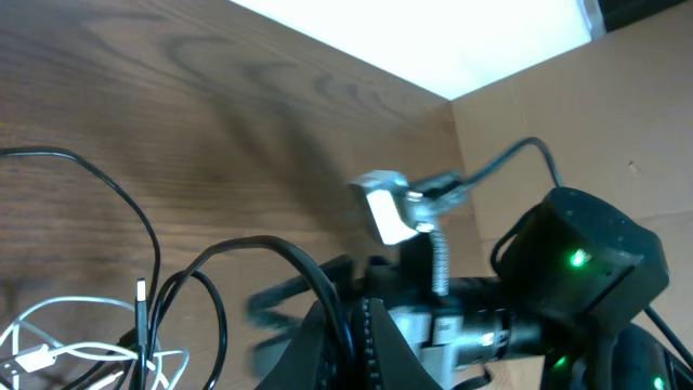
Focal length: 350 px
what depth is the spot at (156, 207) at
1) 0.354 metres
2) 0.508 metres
1
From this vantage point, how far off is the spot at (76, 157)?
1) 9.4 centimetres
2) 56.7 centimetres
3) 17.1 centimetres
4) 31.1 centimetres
4
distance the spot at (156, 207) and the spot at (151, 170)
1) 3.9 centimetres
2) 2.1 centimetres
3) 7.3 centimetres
1
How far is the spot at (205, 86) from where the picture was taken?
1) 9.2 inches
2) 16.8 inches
2
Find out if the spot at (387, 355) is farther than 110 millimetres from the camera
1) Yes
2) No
2
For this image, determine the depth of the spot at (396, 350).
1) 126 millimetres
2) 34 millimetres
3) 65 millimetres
3
